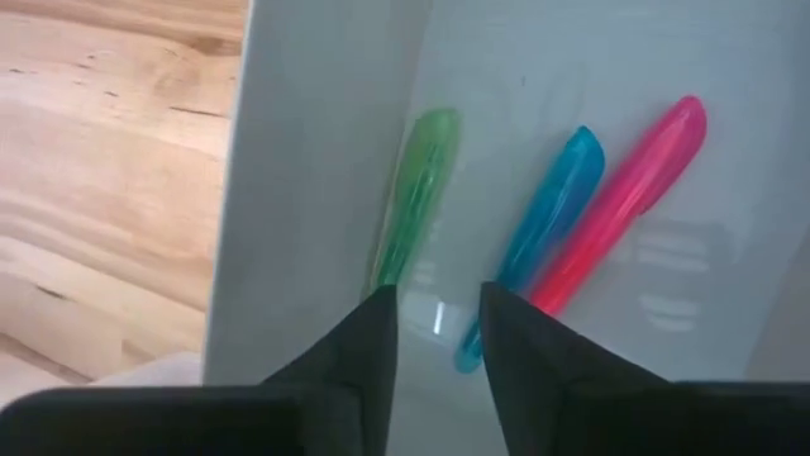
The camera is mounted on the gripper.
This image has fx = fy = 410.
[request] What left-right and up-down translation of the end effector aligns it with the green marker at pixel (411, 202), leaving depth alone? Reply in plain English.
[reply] Getting the TCP in line with the green marker at pixel (411, 202) takes 0.7 cm to the left and 1.2 cm up.
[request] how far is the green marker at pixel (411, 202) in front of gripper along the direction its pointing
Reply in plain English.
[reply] The fingertips would draw even with the green marker at pixel (411, 202) after a forward move of 5.2 cm.
